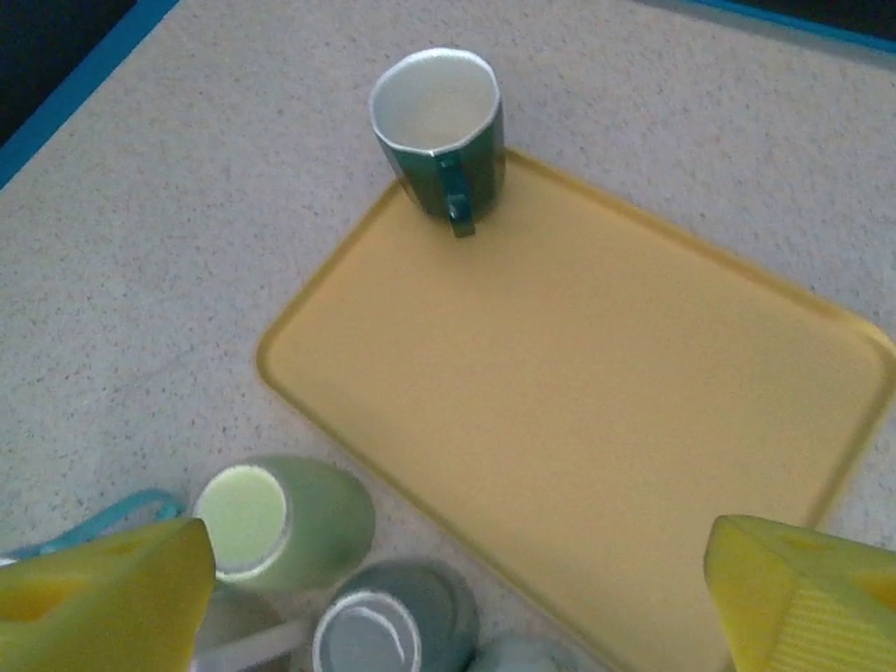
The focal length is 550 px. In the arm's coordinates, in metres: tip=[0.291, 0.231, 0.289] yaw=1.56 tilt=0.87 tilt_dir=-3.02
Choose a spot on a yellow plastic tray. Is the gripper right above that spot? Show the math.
Yellow plastic tray: pixel (577, 381)
Where the gripper would land: (525, 565)
Offset right in the image ≈ 0.043 m
Offset up in the image ≈ 0.117 m
Image right, in the arm's axes = (cos(yaw), sin(yaw)) = (cos(1.56), sin(1.56)) = (0.011, 1.000)
Image up, in the arm's axes = (-sin(yaw), cos(yaw)) = (-1.000, 0.011)
Move = offset right × image right + offset up × image up = 0.043 × (0.011, 1.000) + 0.117 × (-1.000, 0.011) = (-0.117, 0.044) m
Goal = tip + move = (0.291, 0.231) + (-0.117, 0.044) = (0.174, 0.275) m
Length of the move = √((-0.117)² + 0.044²) = 0.125 m
Lined up (within 0.02 m)? 0.125 ≥ 0.02, so no
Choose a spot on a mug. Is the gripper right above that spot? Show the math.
Mug: pixel (437, 118)
Where the gripper would land: (525, 565)
Offset right in the image ≈ -0.038 m
Offset up in the image ≈ 0.271 m
Image right, in the arm's axes = (cos(yaw), sin(yaw)) = (cos(1.56), sin(1.56)) = (0.011, 1.000)
Image up, in the arm's axes = (-sin(yaw), cos(yaw)) = (-1.000, 0.011)
Move = offset right × image right + offset up × image up = -0.038 × (0.011, 1.000) + 0.271 × (-1.000, 0.011) = (-0.271, -0.035) m
Goal = tip + move = (0.291, 0.231) + (-0.271, -0.035) = (0.020, 0.196) m
Length of the move = √((-0.271)² + (-0.035)²) = 0.273 m
Lined up (within 0.02 m)? 0.273 ≥ 0.02, so no
